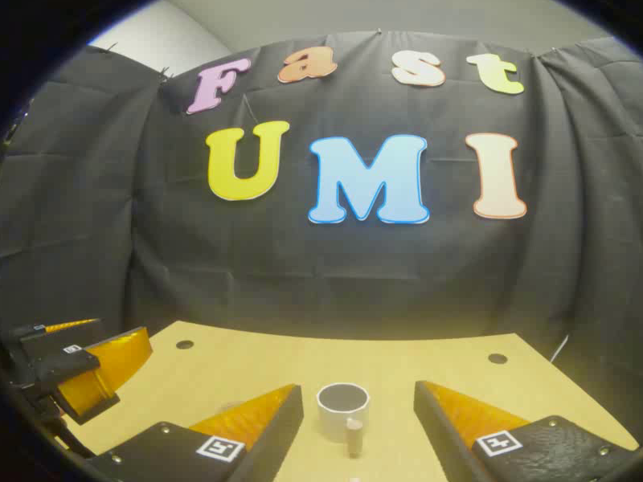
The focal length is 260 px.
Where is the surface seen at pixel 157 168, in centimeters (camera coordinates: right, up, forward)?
(-71.0, 36.6, 89.4)

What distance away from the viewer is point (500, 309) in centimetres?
61.6

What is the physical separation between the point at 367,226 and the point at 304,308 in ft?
1.115

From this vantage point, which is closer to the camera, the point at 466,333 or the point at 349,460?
the point at 349,460

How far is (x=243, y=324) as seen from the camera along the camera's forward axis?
2.725ft

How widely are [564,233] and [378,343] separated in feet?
2.331

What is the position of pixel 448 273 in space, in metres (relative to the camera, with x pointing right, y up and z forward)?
(0.358, -0.100, 0.661)

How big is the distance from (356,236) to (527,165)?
2.019ft

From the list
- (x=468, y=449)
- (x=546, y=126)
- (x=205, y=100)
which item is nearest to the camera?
(x=468, y=449)

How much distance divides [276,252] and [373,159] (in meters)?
0.430

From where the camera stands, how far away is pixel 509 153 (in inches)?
23.60

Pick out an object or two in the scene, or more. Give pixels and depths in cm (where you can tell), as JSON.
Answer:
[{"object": "black cloth wall", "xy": [356, 267], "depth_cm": 73.1}, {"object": "white cup", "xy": [342, 408]}]

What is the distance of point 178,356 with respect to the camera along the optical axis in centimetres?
53.5

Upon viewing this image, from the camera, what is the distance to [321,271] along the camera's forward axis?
0.758 metres

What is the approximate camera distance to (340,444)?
0.283 metres

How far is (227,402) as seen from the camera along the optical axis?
0.385 meters

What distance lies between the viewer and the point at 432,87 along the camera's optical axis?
66.1 cm

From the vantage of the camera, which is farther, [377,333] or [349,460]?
[377,333]
